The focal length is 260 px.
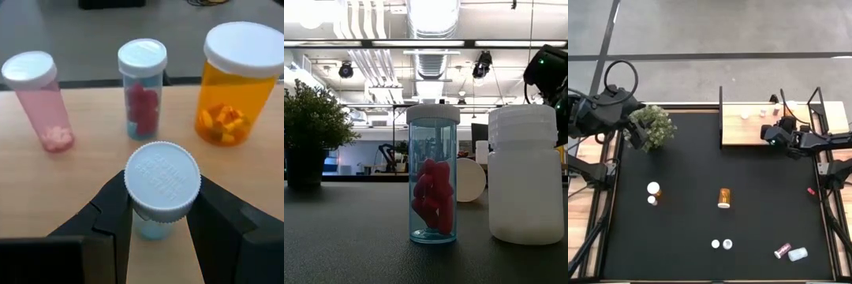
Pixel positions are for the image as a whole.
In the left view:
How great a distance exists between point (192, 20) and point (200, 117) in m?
2.26

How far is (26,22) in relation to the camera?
7.152ft

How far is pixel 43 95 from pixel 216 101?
9.7 cm

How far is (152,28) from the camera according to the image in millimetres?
2094

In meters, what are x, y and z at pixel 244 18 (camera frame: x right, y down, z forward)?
(0.867, -1.048, 2.166)

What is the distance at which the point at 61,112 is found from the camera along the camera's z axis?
0.15 metres

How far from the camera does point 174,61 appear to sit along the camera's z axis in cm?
178.1

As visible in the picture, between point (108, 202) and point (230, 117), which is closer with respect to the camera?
point (108, 202)

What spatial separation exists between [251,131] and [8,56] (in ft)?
6.85

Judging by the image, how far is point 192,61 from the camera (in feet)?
5.83

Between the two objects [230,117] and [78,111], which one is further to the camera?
[78,111]

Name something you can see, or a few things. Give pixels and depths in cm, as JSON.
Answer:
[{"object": "white-capped bottle", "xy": [162, 188], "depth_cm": 8.6}]

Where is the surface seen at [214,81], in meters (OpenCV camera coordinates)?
(0.040, -0.033, 0.142)

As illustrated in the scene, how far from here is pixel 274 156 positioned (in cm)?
17.0

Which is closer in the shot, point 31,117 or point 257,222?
point 257,222

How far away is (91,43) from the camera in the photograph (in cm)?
194.7

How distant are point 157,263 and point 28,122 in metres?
0.14

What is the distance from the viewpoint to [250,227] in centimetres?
6.1
